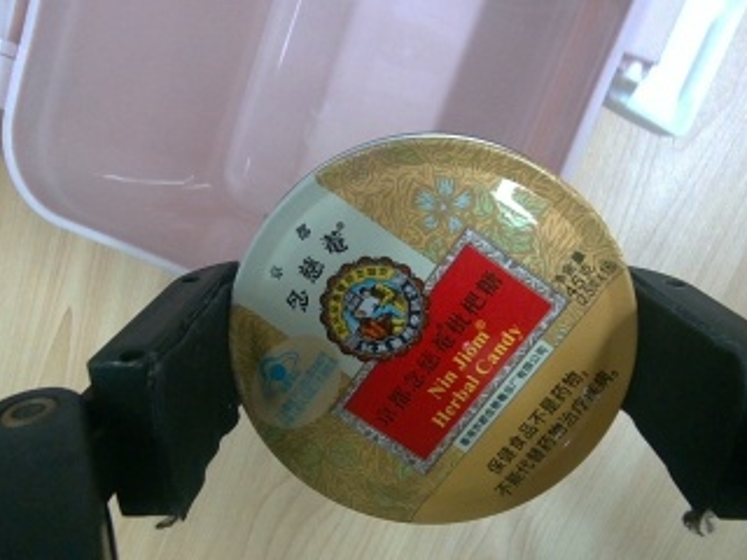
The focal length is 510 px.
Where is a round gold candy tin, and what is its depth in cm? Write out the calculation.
Pixel: (435, 311)
Endpoints: (232, 329), (633, 329)
Span in pixels = 633 − 232 = 401 px
Actual span ≈ 6.8 cm
Depth = focal length × actual span ÷ span in pixels = 510 × 6.8 ÷ 401 = 8.6 cm
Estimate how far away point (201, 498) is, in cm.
30.3
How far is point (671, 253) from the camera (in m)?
0.240
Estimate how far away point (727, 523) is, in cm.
25.1
